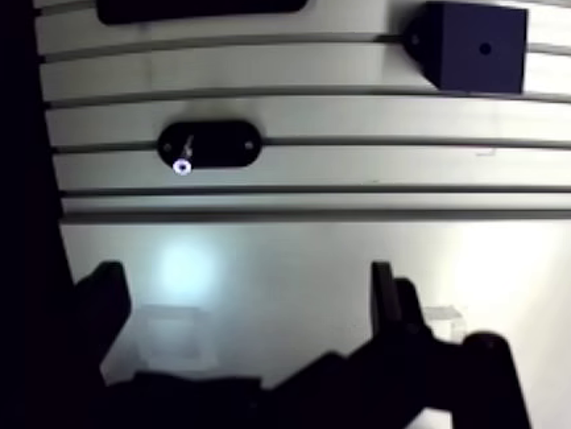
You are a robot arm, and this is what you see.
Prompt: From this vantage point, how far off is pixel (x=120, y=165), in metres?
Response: 0.511 metres

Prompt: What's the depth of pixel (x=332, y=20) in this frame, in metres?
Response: 0.440 metres

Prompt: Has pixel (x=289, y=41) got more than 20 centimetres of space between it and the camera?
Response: yes

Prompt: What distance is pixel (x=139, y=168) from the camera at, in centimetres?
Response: 51.1 centimetres

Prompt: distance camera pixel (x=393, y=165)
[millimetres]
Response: 492 millimetres

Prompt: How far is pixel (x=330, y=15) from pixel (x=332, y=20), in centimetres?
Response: 0.6 centimetres

